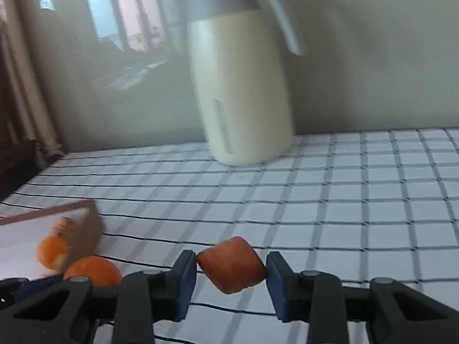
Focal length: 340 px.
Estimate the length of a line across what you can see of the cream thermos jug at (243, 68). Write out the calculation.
True size ≈ 12.5 cm
Opposite edges: (193, 77), (281, 62)
Size in the image = √((281 − 193)² + (77 − 62)²) = 89 px
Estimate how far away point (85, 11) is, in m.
0.596
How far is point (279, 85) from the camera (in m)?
0.448
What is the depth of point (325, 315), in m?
0.072
